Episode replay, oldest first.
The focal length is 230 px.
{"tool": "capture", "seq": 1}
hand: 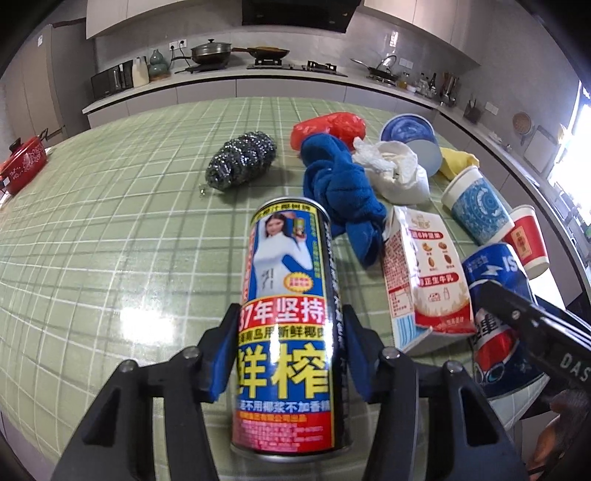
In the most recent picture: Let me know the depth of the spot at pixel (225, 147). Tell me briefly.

Maybe 173 mm.

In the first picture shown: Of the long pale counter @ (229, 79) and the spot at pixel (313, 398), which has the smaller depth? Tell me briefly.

Going with the spot at pixel (313, 398).

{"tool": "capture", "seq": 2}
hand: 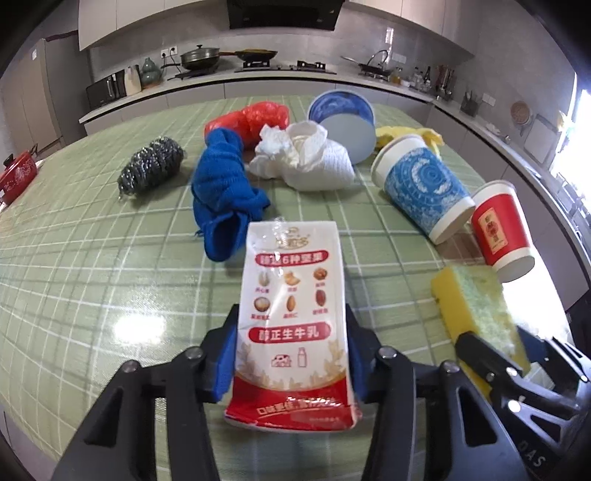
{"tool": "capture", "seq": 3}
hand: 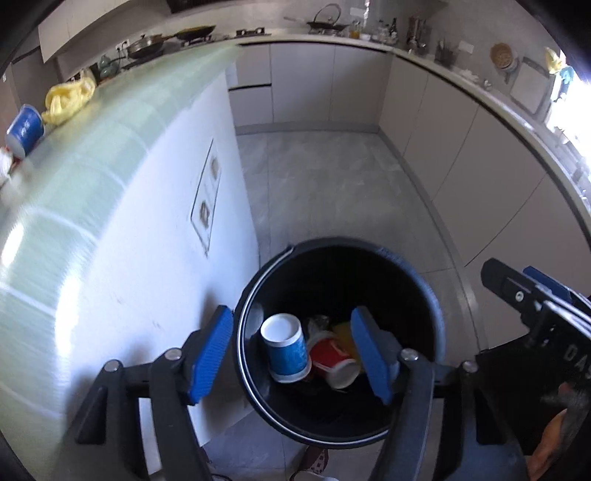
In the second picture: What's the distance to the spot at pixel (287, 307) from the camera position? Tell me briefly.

About 93 mm.

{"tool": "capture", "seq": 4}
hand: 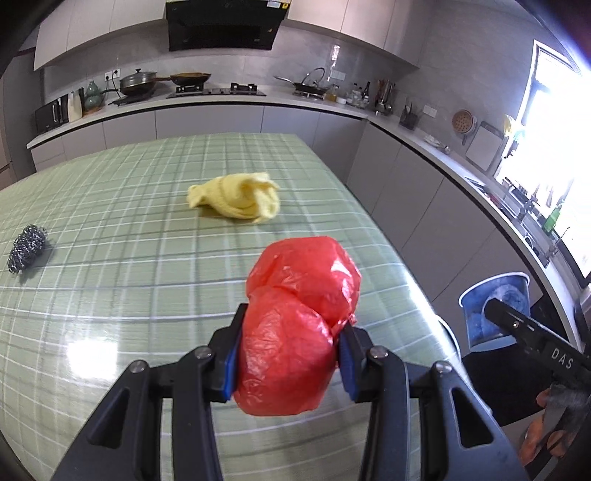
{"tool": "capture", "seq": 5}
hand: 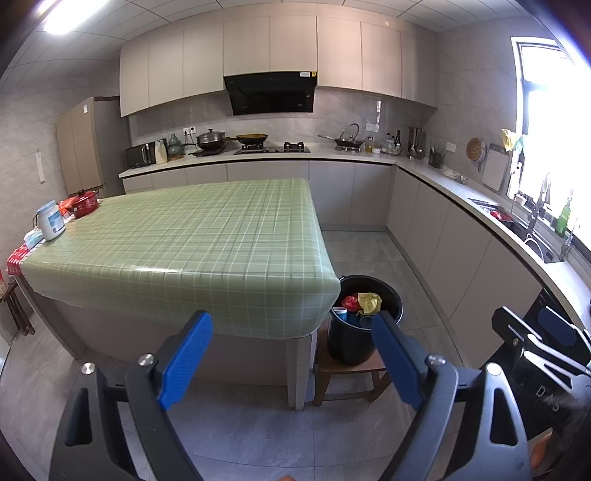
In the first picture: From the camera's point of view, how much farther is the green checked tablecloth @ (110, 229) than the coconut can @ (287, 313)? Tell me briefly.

About 69 mm further away.

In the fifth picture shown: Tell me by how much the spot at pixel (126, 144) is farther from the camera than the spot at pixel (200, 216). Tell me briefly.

The spot at pixel (126, 144) sits 1313 mm further back.

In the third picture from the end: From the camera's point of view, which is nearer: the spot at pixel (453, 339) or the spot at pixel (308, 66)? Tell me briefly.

The spot at pixel (453, 339).

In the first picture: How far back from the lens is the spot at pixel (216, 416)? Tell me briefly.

87 mm from the camera.

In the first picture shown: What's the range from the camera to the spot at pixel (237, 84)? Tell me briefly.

Looks like 1129 mm.

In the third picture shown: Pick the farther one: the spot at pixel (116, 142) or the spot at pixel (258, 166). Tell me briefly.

The spot at pixel (258, 166), it's more distant.

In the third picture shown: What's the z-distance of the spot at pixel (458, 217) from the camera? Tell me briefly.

Roughly 866 mm from the viewpoint.

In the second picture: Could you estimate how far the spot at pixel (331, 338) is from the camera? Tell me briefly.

The spot at pixel (331, 338) sits about 85 mm away.

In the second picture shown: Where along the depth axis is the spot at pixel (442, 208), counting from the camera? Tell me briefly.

I'd say 127 mm.

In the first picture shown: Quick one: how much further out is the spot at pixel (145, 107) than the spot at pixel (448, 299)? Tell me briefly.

Roughly 997 mm farther from the camera.

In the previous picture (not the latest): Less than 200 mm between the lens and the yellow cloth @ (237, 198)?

no

